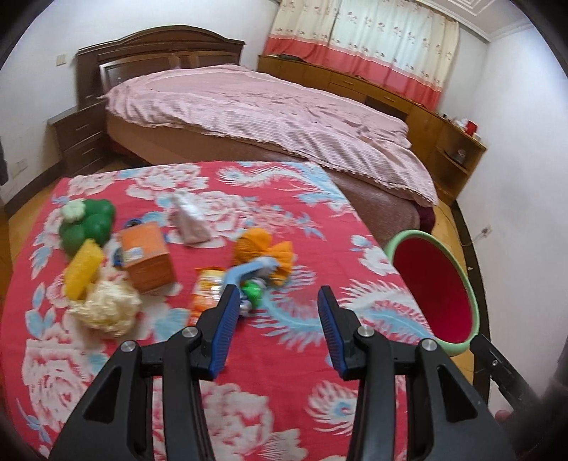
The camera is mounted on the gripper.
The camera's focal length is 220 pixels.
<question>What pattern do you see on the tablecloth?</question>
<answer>Flowers and leaves</answer>
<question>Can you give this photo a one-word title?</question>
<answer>Bedroom</answer>
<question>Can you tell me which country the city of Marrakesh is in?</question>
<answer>Morocco</answer>
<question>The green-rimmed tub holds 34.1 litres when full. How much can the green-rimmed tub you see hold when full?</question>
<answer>It holds 34.1 litres when full.</answer>
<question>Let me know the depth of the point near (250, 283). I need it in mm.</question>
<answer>Approximately 191 millimetres.</answer>
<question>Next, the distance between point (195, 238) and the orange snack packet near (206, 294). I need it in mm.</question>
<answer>82 millimetres or so.</answer>
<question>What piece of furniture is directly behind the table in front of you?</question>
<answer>A bed is directly behind the table.</answer>
